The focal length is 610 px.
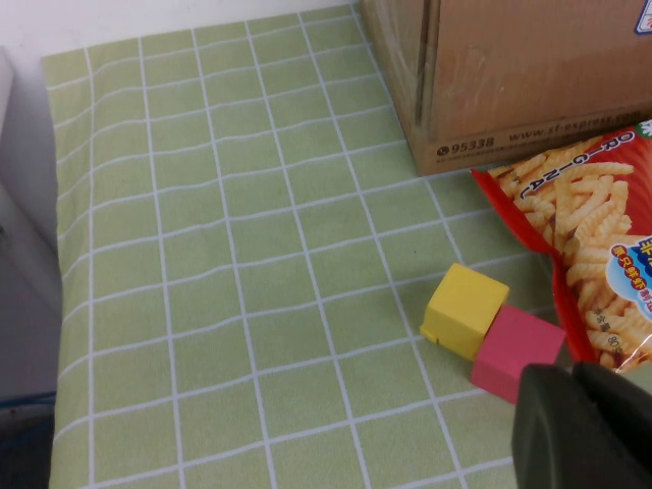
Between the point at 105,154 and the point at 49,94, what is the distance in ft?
0.375

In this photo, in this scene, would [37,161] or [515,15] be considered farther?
[37,161]

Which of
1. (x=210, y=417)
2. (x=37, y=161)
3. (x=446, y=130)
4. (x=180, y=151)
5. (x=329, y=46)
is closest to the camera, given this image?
(x=210, y=417)

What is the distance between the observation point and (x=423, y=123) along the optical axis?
401 mm

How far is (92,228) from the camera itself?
441 mm

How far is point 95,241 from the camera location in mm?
433

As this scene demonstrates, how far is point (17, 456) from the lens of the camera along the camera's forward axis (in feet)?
3.608

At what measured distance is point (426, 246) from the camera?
410 millimetres

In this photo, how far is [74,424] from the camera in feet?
1.173

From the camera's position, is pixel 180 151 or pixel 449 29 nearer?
pixel 449 29

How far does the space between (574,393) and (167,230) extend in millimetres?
370

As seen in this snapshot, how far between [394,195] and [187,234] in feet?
0.487

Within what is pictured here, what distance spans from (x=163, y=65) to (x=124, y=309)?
24.7 cm

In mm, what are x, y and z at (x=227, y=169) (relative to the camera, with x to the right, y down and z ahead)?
(-72, -64, 465)

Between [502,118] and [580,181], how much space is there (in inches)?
2.82

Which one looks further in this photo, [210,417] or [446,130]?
[446,130]

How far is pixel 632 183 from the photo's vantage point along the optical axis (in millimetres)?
344

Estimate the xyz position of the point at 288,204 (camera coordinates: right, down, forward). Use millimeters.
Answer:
(-25, -35, 440)

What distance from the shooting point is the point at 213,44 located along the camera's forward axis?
554 millimetres

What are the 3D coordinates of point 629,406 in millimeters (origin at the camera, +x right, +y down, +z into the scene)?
(46, 23, 93)

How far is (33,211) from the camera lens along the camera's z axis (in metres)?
0.701

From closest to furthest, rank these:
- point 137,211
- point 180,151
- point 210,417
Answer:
point 210,417 → point 137,211 → point 180,151

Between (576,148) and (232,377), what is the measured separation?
0.247 meters
